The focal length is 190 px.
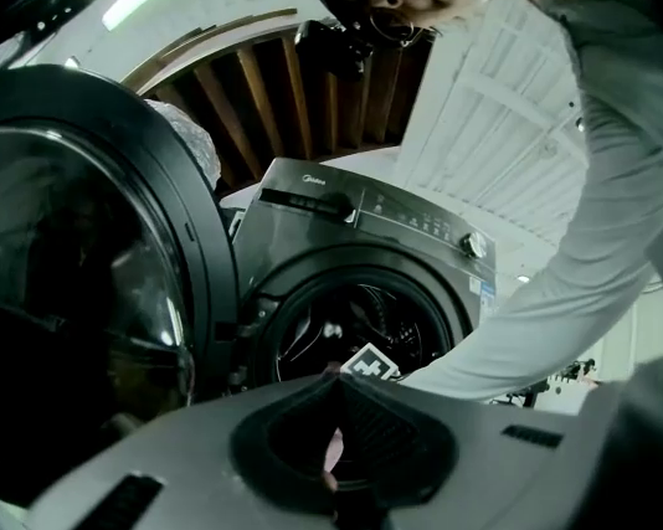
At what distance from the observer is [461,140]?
1579mm

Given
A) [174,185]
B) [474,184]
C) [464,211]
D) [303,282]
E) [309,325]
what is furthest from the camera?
[464,211]

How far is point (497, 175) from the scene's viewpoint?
1.736m

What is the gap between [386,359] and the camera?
0.263 meters

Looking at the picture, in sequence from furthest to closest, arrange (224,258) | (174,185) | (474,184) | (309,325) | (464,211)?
1. (464,211)
2. (474,184)
3. (309,325)
4. (224,258)
5. (174,185)

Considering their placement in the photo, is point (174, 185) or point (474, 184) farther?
point (474, 184)

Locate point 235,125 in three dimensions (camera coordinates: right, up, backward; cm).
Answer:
(-75.3, 110.1, -121.5)

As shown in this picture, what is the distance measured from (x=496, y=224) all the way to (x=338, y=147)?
8.798 ft

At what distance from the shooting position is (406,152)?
1.796m

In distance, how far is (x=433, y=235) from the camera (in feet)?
1.156

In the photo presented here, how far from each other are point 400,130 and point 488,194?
5.008ft

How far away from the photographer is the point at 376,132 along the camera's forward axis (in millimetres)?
1707

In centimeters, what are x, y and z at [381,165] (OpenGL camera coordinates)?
(54.4, 110.4, -191.5)

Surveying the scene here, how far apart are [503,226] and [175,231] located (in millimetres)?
3754

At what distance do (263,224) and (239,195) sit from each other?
71.15 inches

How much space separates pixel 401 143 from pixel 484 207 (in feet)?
5.692

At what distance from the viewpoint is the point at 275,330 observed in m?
0.296

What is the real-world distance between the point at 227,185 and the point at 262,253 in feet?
6.010

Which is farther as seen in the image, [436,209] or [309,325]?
[309,325]

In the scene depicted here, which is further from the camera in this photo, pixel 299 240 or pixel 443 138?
pixel 443 138

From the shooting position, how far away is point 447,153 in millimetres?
1799

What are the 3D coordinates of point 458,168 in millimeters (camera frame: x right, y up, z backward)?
(1549, 1227, -1919)

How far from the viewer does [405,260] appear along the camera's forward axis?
339mm
